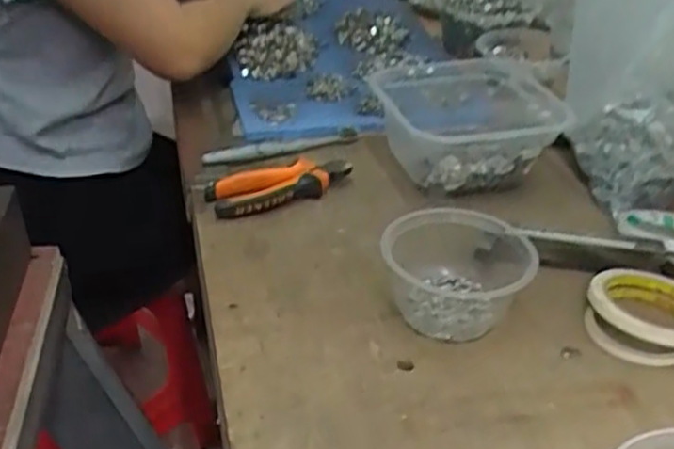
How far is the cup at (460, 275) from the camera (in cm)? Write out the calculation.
Opposite edges: (381, 257), (539, 257)
Physical size across the view: about 12.8 cm
Size in pixels = 539 - 381 = 158 px
Focal length: about 720 px
Depth = focal length * physical size / size in pixels = 720 * 12.8 / 158 = 58.3 cm
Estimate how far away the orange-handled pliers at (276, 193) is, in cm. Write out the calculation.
Opposite edges: (216, 217), (353, 169)
Physical size across the view: about 14.6 cm
Size in pixels = sqrt((353 - 216)^2 + (217 - 169)^2) = 145 px
Depth = focal length * physical size / size in pixels = 720 * 14.6 / 145 = 72.5 cm
